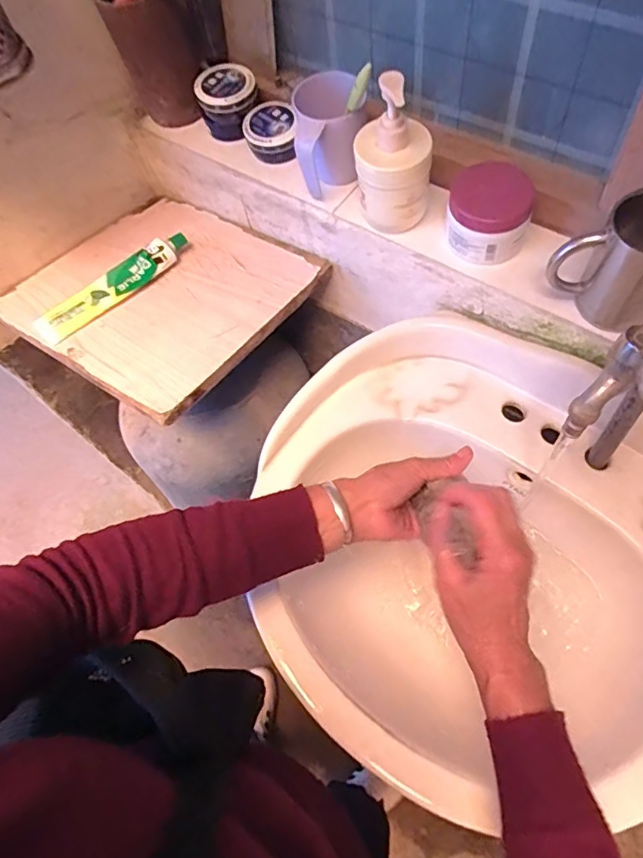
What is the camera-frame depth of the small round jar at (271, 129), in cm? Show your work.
Edges: (269, 101), (269, 164)
Actual span parallel to the image plane ≈ 7.8 cm
Span in the image = 164 − 101 = 63 px
Focal length ≈ 510 px
Depth = focal length × actual span / span in the image = 510 × 7.8 / 63 = 63.1 cm
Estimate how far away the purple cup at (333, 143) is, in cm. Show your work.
Edges: (313, 74), (320, 200)
Actual span parallel to the image plane ≈ 14.0 cm
Span in the image = √((320 − 313)² + (200 − 74)²) = 126 px
Depth = focal length × actual span / span in the image = 510 × 14.0 / 126 = 56.7 cm
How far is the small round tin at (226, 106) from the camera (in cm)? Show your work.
Edges: (226, 62), (226, 141)
Actual span parallel to the image plane ≈ 10.0 cm
Span in the image = 141 − 62 = 79 px
Depth = focal length × actual span / span in the image = 510 × 10.0 / 79 = 64.6 cm
